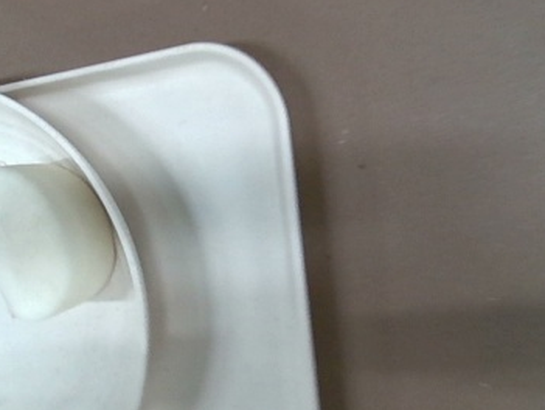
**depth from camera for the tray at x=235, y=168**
23.4 centimeters, roughly.

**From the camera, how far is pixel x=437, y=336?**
22.1 centimeters or so.

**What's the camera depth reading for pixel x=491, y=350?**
It's about 21.7 centimeters away.

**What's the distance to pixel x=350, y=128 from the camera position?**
Its depth is about 22.4 centimeters.

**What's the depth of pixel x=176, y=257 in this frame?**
I'd say 24.5 centimeters.

